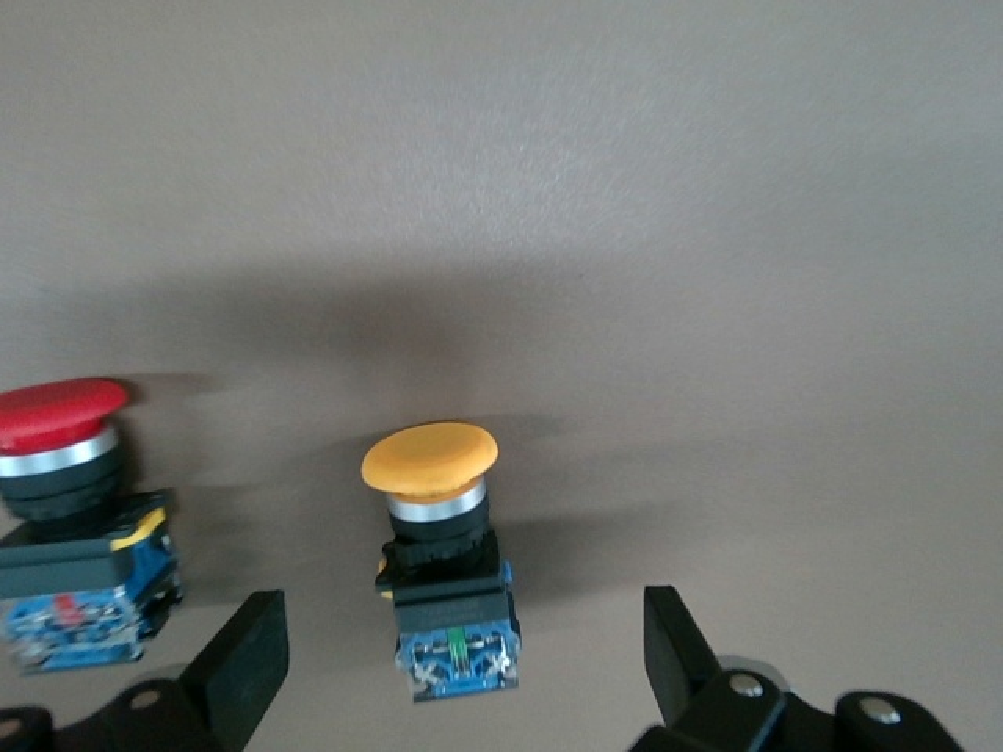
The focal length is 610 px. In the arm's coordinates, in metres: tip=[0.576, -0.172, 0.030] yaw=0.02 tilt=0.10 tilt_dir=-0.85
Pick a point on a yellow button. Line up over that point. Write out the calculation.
Yellow button: at (427, 461)
Spot straight below the gripper: (464, 574)
Gap right in the image ≈ -0.010 m
Gap up in the image ≈ 0.033 m
Image right, in the arm's axes = (cos(yaw), sin(yaw)) = (cos(0.02), sin(0.02)) = (1.000, 0.020)
Image up, in the arm's axes = (-sin(yaw), cos(yaw)) = (-0.020, 1.000)
Move = gap right * image right + gap up * image up = -0.010 * (1.000, 0.020) + 0.033 * (-0.020, 1.000) = (-0.011, 0.033) m
New position = tip + move = (0.576, -0.172) + (-0.011, 0.033) = (0.565, -0.139) m
Distance to move = sqrt((-0.011)^2 + 0.033^2) = 0.035 m
Lined up to begin with (within 0.02 m)? 0.035 >= 0.02, so no
